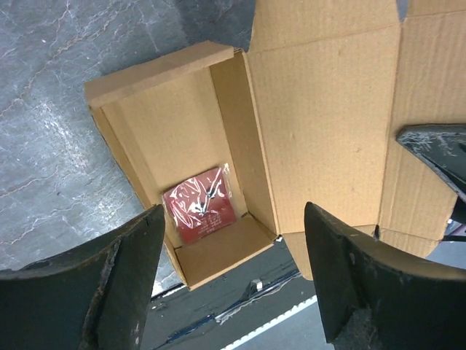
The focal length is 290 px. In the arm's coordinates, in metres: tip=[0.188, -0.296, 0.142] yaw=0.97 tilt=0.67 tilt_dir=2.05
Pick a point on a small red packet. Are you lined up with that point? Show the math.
Small red packet: at (198, 203)
Spot straight below the gripper: (185, 160)
Offset right in the picture ≈ 0.010 m
Offset up in the picture ≈ -0.045 m
Picture right, in the arm's axes = (cos(yaw), sin(yaw)) = (cos(0.97), sin(0.97)) = (0.565, 0.825)
Picture up, in the arm's axes = (-sin(yaw), cos(yaw)) = (-0.825, 0.565)
Move = offset right × picture right + offset up × picture up = 0.010 × (0.565, 0.825) + (-0.045) × (-0.825, 0.565) = (0.043, -0.017) m
New position = tip + move = (0.188, -0.296) + (0.043, -0.017) = (0.231, -0.313) m
Length of the move = √(0.043² + (-0.017)²) = 0.046 m
Lined up (within 0.02 m)? 0.046 ≥ 0.02, so no
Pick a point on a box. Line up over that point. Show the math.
Box: at (303, 113)
Spot straight below the gripper: (185, 160)
Offset right in the picture ≈ 0.068 m
Offset up in the picture ≈ 0.046 m
Picture right, in the arm's axes = (cos(yaw), sin(yaw)) = (cos(0.97), sin(0.97)) = (0.565, 0.825)
Picture up, in the arm's axes = (-sin(yaw), cos(yaw)) = (-0.825, 0.565)
Move = offset right × picture right + offset up × picture up = 0.068 × (0.565, 0.825) + 0.046 × (-0.825, 0.565) = (0.000, 0.082) m
New position = tip + move = (0.188, -0.296) + (0.000, 0.082) = (0.188, -0.214) m
Length of the move = √(0.000² + 0.082²) = 0.082 m
Lined up already (within 0.02 m)? 0.082 ≥ 0.02, so no
